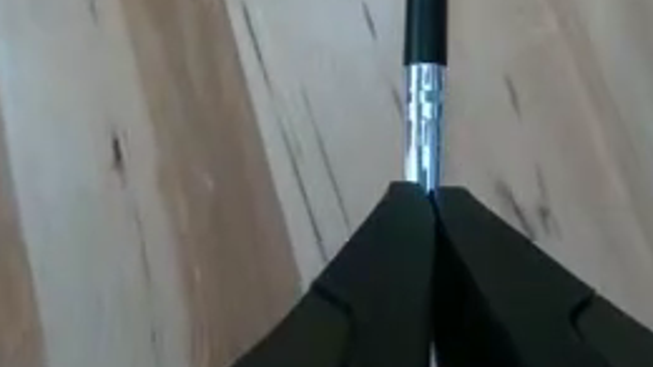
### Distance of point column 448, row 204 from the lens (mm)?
~98 millimeters.

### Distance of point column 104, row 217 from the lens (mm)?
~142 millimeters.

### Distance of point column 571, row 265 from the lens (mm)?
~130 millimeters.

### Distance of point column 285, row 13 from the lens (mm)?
~143 millimeters.

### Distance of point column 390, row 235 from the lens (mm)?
~89 millimeters.

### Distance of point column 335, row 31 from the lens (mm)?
~141 millimeters.

